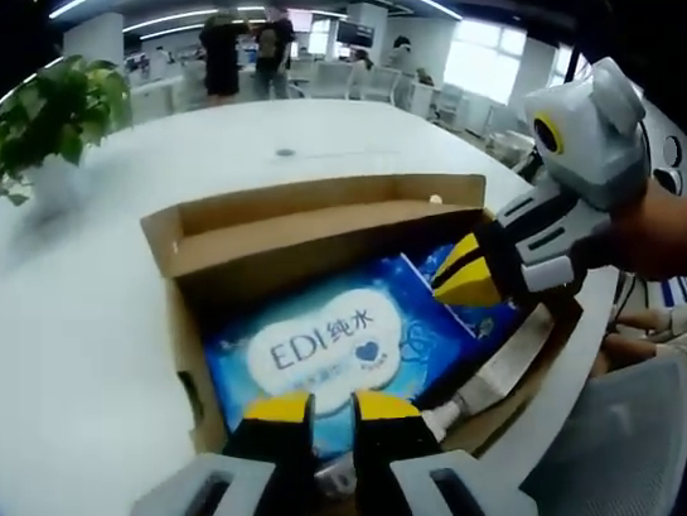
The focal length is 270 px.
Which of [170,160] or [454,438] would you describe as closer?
[454,438]

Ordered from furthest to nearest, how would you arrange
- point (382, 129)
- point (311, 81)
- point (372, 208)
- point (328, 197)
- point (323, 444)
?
point (311, 81)
point (382, 129)
point (328, 197)
point (372, 208)
point (323, 444)

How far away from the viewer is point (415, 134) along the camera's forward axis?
2.447ft

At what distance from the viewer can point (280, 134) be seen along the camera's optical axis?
57.5cm

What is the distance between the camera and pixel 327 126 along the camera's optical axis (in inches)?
25.95

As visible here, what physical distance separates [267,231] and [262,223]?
0.176 feet

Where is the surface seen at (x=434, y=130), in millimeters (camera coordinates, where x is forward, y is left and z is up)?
(853, -332, 467)

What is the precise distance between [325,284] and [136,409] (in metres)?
0.190

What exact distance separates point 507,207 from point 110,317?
37.2 centimetres

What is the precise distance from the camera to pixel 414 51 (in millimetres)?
2674

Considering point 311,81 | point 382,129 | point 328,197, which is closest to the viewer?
point 328,197

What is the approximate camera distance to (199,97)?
2.242 m

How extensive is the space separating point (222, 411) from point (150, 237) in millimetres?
113

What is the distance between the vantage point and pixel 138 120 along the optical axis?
6.223 feet

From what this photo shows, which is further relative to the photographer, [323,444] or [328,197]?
[328,197]

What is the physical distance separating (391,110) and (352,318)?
106.8cm

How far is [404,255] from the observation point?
0.709ft

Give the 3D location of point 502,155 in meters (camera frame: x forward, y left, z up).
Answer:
(2.082, -1.516, 0.993)

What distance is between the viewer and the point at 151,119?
2.000 m

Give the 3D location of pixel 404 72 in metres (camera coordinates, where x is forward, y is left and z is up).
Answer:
(2.862, -0.823, 2.482)

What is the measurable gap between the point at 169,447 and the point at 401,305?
21.1 cm

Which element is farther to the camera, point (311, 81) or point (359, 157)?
point (311, 81)

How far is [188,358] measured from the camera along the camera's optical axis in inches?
4.20
